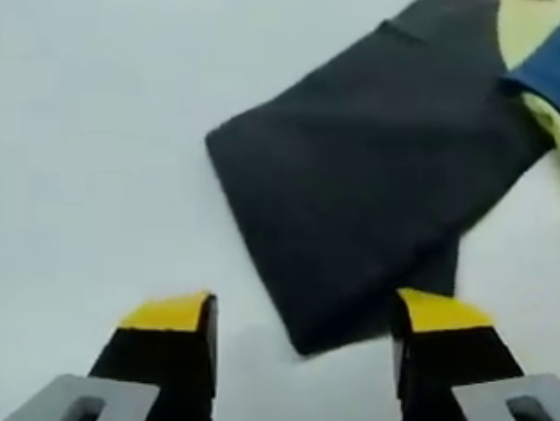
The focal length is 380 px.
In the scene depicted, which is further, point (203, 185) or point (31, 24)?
point (31, 24)

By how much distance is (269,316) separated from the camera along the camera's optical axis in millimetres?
157

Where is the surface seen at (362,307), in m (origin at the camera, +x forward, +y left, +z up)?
(0.147, -0.032, -0.039)

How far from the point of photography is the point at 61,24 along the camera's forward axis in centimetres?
33.1

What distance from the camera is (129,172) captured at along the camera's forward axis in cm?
21.0

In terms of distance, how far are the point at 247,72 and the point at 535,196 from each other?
0.625 ft

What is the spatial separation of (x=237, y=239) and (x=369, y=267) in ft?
0.205

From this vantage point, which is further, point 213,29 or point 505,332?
point 213,29

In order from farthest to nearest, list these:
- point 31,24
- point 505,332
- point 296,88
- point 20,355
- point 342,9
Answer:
point 31,24 > point 342,9 > point 296,88 > point 20,355 > point 505,332

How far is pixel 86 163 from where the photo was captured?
219 millimetres

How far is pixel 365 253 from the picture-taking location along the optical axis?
15.8 centimetres

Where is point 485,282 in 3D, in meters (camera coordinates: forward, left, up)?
(0.147, -0.088, -0.035)

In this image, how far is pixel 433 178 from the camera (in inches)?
6.75

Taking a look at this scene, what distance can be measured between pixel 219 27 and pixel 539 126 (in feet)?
0.788

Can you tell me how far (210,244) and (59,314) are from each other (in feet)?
0.293

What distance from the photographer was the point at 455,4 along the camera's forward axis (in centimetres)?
24.8

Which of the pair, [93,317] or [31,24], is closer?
[93,317]

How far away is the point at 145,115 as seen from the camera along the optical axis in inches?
9.17

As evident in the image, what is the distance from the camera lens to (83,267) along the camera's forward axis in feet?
0.592

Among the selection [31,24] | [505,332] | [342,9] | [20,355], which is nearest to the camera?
[505,332]

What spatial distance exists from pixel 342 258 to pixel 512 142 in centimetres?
11.4

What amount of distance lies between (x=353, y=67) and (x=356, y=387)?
179 mm

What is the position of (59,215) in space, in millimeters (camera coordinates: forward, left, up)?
(200, 131, -9)
